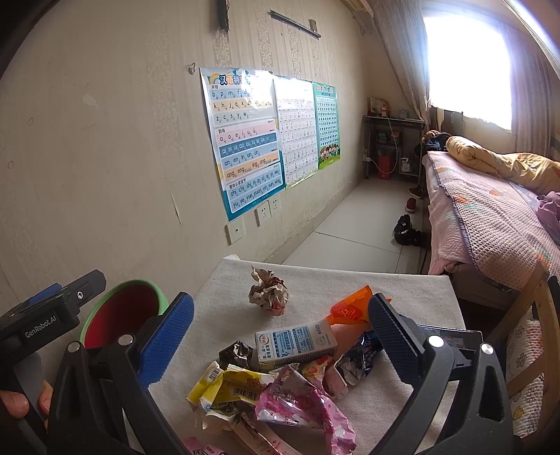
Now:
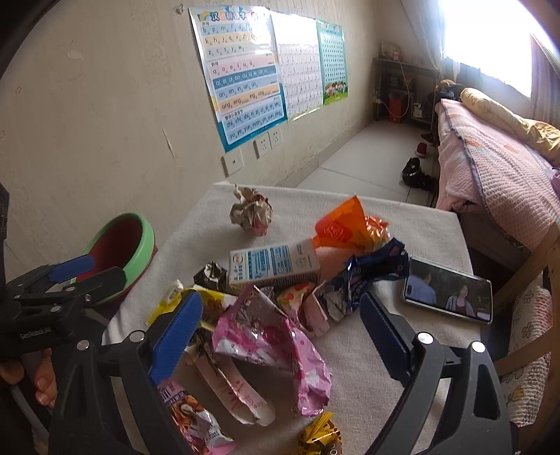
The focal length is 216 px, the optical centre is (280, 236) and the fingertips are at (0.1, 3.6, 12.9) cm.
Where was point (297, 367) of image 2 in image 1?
[328, 425]
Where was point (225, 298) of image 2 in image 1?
[262, 377]
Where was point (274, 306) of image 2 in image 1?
[305, 380]
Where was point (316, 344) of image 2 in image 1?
[338, 405]
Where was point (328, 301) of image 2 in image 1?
[344, 370]
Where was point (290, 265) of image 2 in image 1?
[311, 344]
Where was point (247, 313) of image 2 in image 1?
[282, 387]
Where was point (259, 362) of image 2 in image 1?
[295, 424]
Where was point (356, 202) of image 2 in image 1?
[368, 290]
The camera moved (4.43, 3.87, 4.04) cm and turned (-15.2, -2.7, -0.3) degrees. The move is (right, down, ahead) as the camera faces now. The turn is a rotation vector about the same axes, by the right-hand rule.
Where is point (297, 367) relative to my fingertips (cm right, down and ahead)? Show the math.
Same point in image 1: (328, 425)
Lens distortion: too large to triangulate
Estimated depth ≈ 16.6 cm
Right of the camera ≈ 1.5 cm
Down from the camera ≈ 11.8 cm
Offset = (right, down, depth) - fingertips = (1.5, 11.8, 16.6) - (0.1, 3.6, 12.9) = (1.4, 8.2, 3.7) cm
Would the fingertips close on that exact spot? no
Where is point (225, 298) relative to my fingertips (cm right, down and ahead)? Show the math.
Same point in image 1: (262, 377)
Lens distortion: large, but it mostly cancels out here
Corrected for the turn = (262, 377) rotated by (15.2, 2.7, 0.3) degrees = (273, 306)
Disparity in x = 273 - 225 = 48 px
Pixels from centre = 273 - 280 = -7 px
Depth = (focal length · move right - pixels from centre · move ahead) / disparity = (216 · 4.43 - (-7) · 4.04) / 48 = (956.88 - (-28.28)) / 48 = 985.16 / 48 = 20.5 cm
Right of the camera ≈ -5.5 cm
Down from the camera ≈ 6.3 cm
Offset = (right, down, depth) - fingertips = (-5.5, 6.3, 20.5) - (0.1, 3.6, 12.9) = (-5.6, 2.7, 7.6) cm
Would the fingertips close on that exact spot? no
